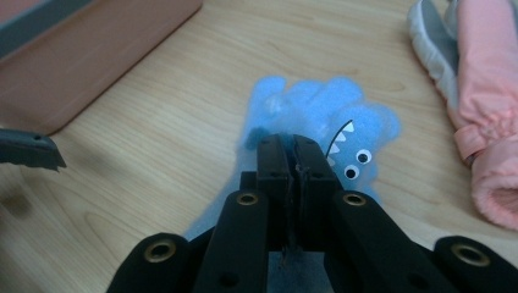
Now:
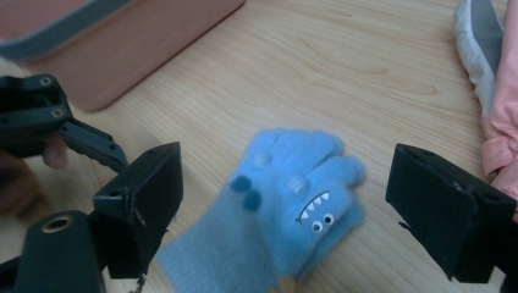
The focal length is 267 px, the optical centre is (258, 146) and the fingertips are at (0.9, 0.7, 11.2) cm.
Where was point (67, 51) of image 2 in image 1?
[10, 68]
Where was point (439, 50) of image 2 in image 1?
[398, 50]
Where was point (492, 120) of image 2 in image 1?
[461, 111]
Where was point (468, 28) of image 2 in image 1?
[422, 30]
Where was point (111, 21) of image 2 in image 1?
[63, 29]
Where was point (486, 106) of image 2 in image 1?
[452, 99]
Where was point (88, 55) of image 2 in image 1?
[36, 71]
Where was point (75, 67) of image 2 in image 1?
[20, 87]
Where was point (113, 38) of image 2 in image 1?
[65, 49]
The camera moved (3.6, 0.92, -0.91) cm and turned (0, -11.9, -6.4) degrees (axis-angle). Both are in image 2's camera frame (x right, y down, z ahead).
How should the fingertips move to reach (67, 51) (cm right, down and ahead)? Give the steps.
Same point in image 1: (10, 68)
Lens distortion: small
Corrected for the turn = (10, 68) rotated by (0, 11.9, 6.4) degrees = (106, 59)
Shift in x = 106 - 67 = 39 px
Pixels from centre = 106 - 258 = -152 px
Depth = (focal length * move right - pixels from centre * move ahead) / shift = (267 * 3.6 - (-152) * (-0.91)) / 39 = (961.2 - 138.32) / 39 = 822.88 / 39 = 21.1 cm
Right of the camera: about -15.3 cm
Down from the camera: about -7.6 cm
Offset = (right, down, depth) - fingertips = (-15.3, -7.6, 21.1) - (0.9, 0.7, 11.2) = (-16.2, -8.3, 9.9) cm
Is that point where the fingertips would close? no
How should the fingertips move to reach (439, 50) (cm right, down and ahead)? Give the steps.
Same point in image 1: (398, 50)
Lens distortion: small
Corrected for the turn = (398, 50) rotated by (0, 11.9, 6.4) degrees = (491, 57)
Shift in x = 491 - 439 = 52 px
Pixels from centre = 491 - 258 = 233 px
Depth = (focal length * move right - pixels from centre * move ahead) / shift = (267 * 3.6 - 233 * (-0.91)) / 52 = (961.2 - (-212.03)) / 52 = 1173.23 / 52 = 22.6 cm
Right of the camera: about 15.5 cm
Down from the camera: about -8.2 cm
Offset = (right, down, depth) - fingertips = (15.5, -8.2, 22.6) - (0.9, 0.7, 11.2) = (14.6, -8.9, 11.4) cm
Is that point where the fingertips would close? no
